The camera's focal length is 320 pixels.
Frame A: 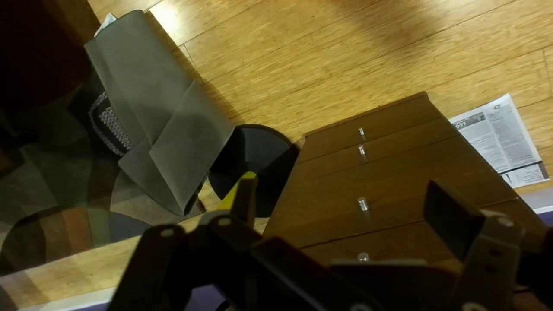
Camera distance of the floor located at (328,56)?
Roughly 926 mm.

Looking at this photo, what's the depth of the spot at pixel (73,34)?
I'd estimate 1063 mm.

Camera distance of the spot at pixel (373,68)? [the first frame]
Estimated at 912 mm.

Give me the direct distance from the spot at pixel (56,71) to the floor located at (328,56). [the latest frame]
About 955 mm.

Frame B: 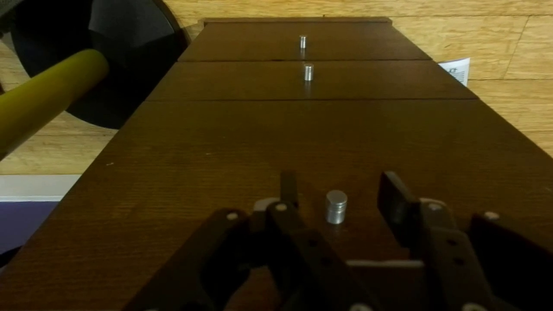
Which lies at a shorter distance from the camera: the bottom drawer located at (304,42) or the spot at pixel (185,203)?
The spot at pixel (185,203), I think.

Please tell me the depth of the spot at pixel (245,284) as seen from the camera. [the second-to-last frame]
I'd estimate 97 mm.

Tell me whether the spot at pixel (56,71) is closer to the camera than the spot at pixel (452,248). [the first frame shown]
no

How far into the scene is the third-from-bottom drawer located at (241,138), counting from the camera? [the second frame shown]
Roughly 267 mm.

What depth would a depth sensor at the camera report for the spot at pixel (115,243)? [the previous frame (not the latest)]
Its depth is about 1439 mm.

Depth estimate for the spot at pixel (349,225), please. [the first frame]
I'd say 444 mm.

